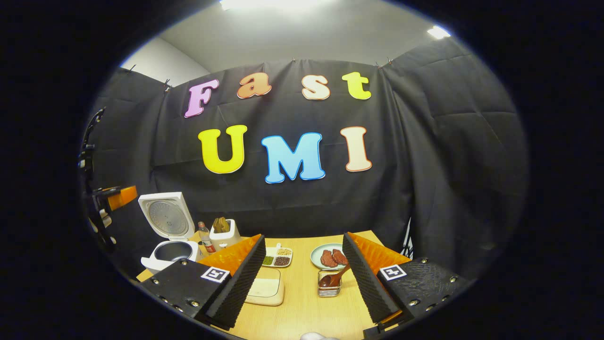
Q: How far apart, point to point, are the spot at pixel (x=336, y=246) and the spot at pixel (x=213, y=132)? Measure in centimeters.
A: 100.4 cm.
Q: Could you estimate how far the spot at pixel (x=214, y=138) is from the camera? Measure in centimeters.
A: 80.6 cm.
Q: quick q: the spot at pixel (x=336, y=246) under 100 cm from the cam?
A: Yes.
Q: Camera distance of the spot at pixel (x=422, y=221)? Measure in centimeters.
A: 66.5 cm.
Q: Kindly provide the distance between the spot at pixel (x=220, y=114) and the spot at pixel (x=216, y=101). Measure in centimeters.
A: 12.8 cm.
Q: Judging from the image, how far is the spot at pixel (x=197, y=86) from the spot at pixel (x=214, y=138)? Measure in centimeters.
A: 56.1 cm.
